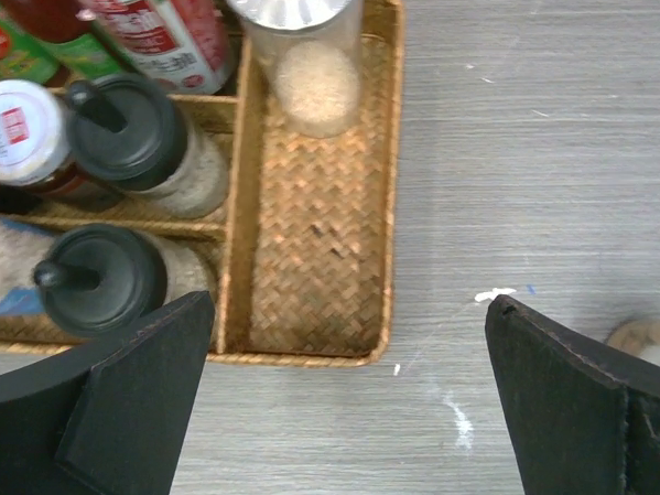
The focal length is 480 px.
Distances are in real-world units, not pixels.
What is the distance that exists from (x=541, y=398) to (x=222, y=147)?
31.9 cm

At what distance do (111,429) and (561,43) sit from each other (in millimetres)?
405

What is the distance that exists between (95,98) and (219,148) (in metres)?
0.145

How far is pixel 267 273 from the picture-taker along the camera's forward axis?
14.11 inches

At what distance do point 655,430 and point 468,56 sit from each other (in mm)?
359

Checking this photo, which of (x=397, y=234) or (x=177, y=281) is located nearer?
(x=177, y=281)

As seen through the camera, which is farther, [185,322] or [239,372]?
[239,372]

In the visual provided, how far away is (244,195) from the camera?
325 mm

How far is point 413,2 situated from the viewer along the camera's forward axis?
0.379 meters

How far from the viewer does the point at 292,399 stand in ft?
1.136

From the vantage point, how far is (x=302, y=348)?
348 millimetres

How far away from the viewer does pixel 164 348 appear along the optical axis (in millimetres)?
117

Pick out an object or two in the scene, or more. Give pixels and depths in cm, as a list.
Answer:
- silver-lidded shaker (306, 43): 23.4 cm

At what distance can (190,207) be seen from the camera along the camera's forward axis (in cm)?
33.6

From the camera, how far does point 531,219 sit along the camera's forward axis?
351mm

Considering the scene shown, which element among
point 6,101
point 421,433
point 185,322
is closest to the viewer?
point 185,322

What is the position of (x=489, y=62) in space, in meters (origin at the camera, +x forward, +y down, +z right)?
(0.368, -0.146, 0.126)

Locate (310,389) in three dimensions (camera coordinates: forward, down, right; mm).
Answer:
(346, 103, -14)
